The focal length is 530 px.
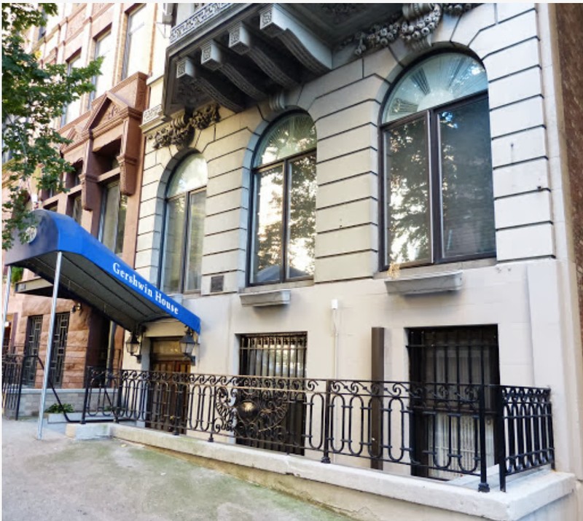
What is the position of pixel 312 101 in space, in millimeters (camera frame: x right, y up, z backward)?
(404, 2986, -9891)

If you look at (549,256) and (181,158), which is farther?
(181,158)

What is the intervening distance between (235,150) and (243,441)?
19.4 feet

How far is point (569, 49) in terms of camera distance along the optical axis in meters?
7.70

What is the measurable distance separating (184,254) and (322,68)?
526 centimetres

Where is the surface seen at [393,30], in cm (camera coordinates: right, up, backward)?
(170, 382, -873)

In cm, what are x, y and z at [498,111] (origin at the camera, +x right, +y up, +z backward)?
(289, 209, -736)

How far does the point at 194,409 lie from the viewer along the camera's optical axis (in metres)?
10.9

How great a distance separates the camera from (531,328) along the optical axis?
255 inches

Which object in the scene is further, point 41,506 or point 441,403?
point 441,403

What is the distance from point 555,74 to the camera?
710cm

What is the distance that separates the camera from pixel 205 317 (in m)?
10.9

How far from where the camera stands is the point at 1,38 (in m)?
6.84

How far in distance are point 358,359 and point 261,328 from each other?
2.30 m

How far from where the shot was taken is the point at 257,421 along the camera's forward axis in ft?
23.9

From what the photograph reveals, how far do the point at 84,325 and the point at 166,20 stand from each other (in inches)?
323

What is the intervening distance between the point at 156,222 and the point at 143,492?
7.83 meters

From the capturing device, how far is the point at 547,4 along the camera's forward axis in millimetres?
7391

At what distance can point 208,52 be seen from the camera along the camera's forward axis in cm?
973

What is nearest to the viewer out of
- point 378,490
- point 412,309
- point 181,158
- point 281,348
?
point 378,490

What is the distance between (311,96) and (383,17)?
6.13 ft

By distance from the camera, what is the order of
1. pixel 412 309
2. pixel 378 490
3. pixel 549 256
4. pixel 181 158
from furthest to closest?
pixel 181 158 → pixel 412 309 → pixel 549 256 → pixel 378 490

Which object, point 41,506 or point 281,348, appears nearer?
point 41,506
